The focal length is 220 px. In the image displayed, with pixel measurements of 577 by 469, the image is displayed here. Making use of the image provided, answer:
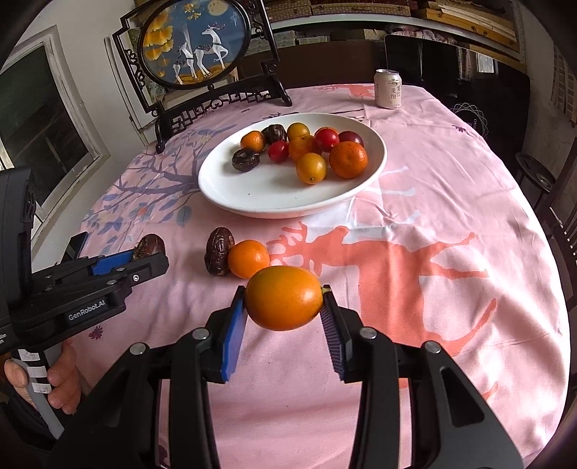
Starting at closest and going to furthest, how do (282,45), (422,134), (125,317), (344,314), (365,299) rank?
(344,314) < (365,299) < (125,317) < (422,134) < (282,45)

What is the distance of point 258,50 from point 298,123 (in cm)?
114.8

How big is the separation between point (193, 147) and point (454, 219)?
510 mm

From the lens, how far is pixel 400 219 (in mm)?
209

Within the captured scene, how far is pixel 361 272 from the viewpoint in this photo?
0.600 feet

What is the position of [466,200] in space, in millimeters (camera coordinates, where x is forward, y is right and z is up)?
(200, 219, 43)

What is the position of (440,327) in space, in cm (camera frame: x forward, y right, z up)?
(13.4, 12.3, -7.2)

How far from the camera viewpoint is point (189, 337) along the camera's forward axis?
72 millimetres

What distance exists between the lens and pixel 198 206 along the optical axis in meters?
0.295

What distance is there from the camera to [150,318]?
0.194 meters

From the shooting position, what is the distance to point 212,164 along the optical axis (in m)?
0.314

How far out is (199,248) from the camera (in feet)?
0.804

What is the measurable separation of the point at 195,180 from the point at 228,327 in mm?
322

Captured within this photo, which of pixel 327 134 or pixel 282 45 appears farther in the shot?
pixel 282 45

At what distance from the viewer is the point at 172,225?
28.3cm

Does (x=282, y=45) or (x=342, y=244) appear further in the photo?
(x=282, y=45)

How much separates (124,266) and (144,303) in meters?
0.104

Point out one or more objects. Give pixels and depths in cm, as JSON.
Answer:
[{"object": "orange fruit", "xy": [284, 298], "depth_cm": 10.1}]
